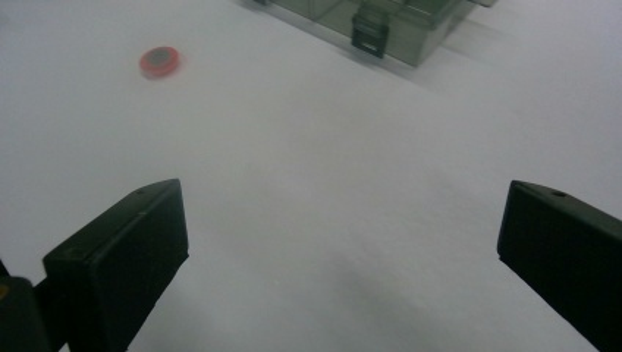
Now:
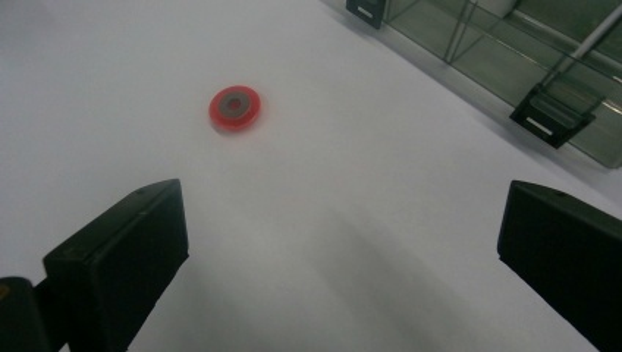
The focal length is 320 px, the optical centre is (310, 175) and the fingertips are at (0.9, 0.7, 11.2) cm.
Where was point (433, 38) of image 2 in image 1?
[299, 6]
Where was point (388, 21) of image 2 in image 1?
[272, 1]
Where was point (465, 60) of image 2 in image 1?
[327, 19]
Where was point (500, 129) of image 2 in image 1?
[349, 55]
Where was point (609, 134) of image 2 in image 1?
[406, 41]
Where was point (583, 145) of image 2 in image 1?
[396, 54]
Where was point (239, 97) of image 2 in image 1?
[163, 52]
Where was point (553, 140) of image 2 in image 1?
[378, 54]
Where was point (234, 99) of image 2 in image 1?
[159, 54]
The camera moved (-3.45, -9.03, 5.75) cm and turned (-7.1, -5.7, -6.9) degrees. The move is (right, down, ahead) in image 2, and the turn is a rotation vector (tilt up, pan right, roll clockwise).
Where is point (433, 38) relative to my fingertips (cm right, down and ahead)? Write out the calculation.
In image 1: (299, 6)
Lens distortion: small
With the camera's turn undone = (299, 6) rotated by (7.1, 5.7, 6.9) degrees = (356, -48)
Disparity in y = -48 - 38 = -86 px
Pixels from centre = -48 - 175 = -223 px
Depth = (focal length × move down - pixels from centre × move ahead) / disparity = (320 × (-9.03) - (-223) × 5.75) / (-86) = (-2889.6 - (-1282.25)) / (-86) = -1607.35 / (-86) = 18.7 cm
Right of the camera = (x - centre x) × depth / focal length = (433 - 310) × 18.7 / 320 = 7.2 cm
Down from the camera = (y - centre y) × depth / focal length = (38 - 175) × 18.7 / 320 = -8.0 cm
Offset = (right, down, depth) - fingertips = (7.2, -8.0, 18.7) - (0.9, 0.7, 11.2) = (6.3, -8.7, 7.5) cm
If I closed now, would that point be between the fingertips? no
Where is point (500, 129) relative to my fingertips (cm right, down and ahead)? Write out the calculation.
In image 1: (349, 55)
Lens distortion: small
With the camera's turn undone = (349, 55) rotated by (7.1, 5.7, 6.9) degrees = (403, 12)
Disparity in y = 12 - 129 = -117 px
Pixels from centre = 12 - 175 = -163 px
Depth = (focal length × move down - pixels from centre × move ahead) / disparity = (320 × (-9.03) - (-163) × 5.75) / (-117) = (-2889.6 - (-937.25)) / (-117) = -1952.35 / (-117) = 16.7 cm
Right of the camera = (x - centre x) × depth / focal length = (500 - 310) × 16.7 / 320 = 9.9 cm
Down from the camera = (y - centre y) × depth / focal length = (129 - 175) × 16.7 / 320 = -2.4 cm
Offset = (right, down, depth) - fingertips = (9.9, -2.4, 16.7) - (0.9, 0.7, 11.2) = (9.0, -3.1, 5.5) cm
If I closed now, would that point be between the fingertips? no
